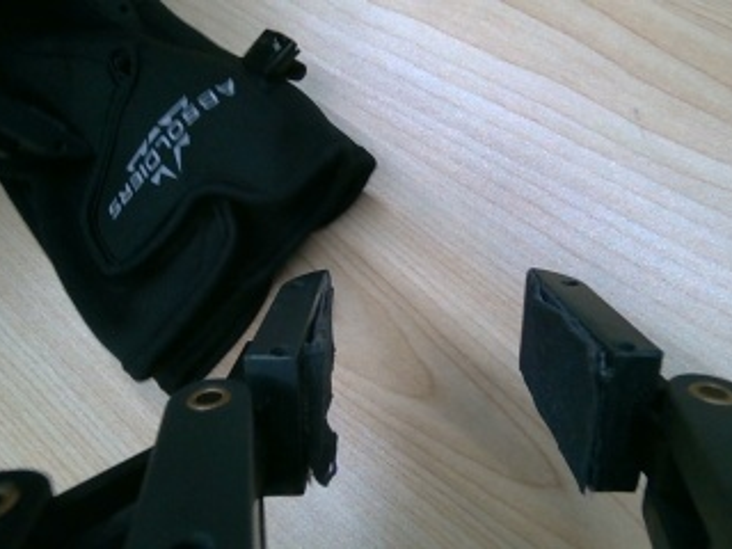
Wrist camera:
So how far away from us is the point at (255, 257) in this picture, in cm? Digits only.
14.0
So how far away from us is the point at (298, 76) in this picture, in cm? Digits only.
16.0
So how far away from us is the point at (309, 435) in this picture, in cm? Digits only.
7.5
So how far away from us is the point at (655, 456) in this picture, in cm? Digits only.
6.7
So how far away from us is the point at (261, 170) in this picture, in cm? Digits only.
13.1
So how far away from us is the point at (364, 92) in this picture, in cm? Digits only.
16.4
